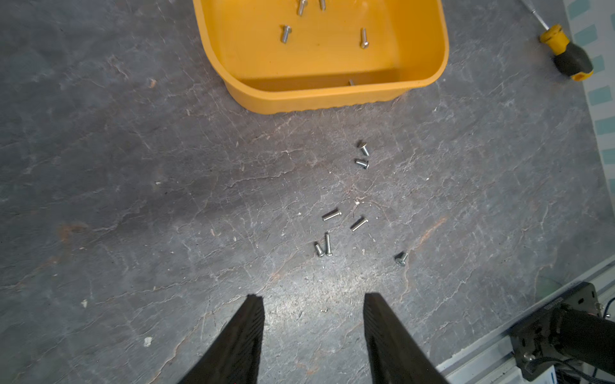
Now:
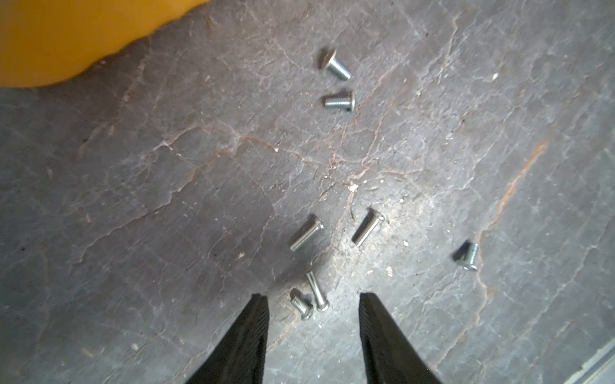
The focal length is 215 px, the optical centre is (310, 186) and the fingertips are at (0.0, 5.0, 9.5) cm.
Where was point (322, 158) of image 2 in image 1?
[347, 184]
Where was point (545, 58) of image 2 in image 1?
[450, 180]
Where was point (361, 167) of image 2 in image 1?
[363, 195]
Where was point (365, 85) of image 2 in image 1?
[373, 161]
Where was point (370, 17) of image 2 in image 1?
[381, 135]
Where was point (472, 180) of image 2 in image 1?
[410, 221]
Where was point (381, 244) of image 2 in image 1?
[363, 236]
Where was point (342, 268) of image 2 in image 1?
[342, 240]
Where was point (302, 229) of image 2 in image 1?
[330, 213]
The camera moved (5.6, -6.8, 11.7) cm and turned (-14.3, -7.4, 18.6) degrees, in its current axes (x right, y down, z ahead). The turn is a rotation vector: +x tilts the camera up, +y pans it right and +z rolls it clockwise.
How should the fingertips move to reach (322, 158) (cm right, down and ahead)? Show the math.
Match in image 1: (347, 184)
Lens distortion: small
With the camera's turn undone = (347, 184) rotated by (14.3, 7.4, -18.6) degrees = (366, 111)
Disparity in y = 111 - 158 = -47 px
Pixels from centre = 111 - 186 = -75 px
Depth = (focal length · move down - pixels from centre · move ahead) / disparity = (215 · (-6.8) - (-75) · 11.7) / (-47) = (-1462 - (-877.5)) / (-47) = -584.5 / (-47) = 12.4 cm
Right of the camera = (x - centre x) · depth / focal length = (322 - 310) · 12.4 / 215 = 0.7 cm
Down from the camera = (y - centre y) · depth / focal length = (158 - 186) · 12.4 / 215 = -1.6 cm
From the fingertips = (right, down, depth) - fingertips = (0.7, -1.6, 12.4) - (0.0, 5.0, 9.5) = (0.7, -6.6, 2.9) cm
Is that point where the fingertips would close? no
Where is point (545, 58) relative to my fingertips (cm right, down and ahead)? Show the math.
Match in image 1: (450, 180)
Lens distortion: small
With the camera's turn undone = (450, 180) rotated by (14.3, 7.4, -18.6) degrees = (485, 63)
Disparity in x = 485 - 545 = -60 px
Pixels from centre = 485 - 310 = 175 px
Depth = (focal length · move right - pixels from centre · move ahead) / disparity = (215 · 5.6 - 175 · 11.7) / (-60) = (1204 - 2047.5) / (-60) = -843.5 / (-60) = 14.1 cm
Right of the camera ≈ 15.6 cm
Down from the camera ≈ -7.9 cm
From the fingertips = (right, down, depth) - fingertips = (15.6, -7.9, 14.1) - (0.0, 5.0, 9.5) = (15.6, -12.9, 4.6) cm
Is that point where the fingertips would close? no
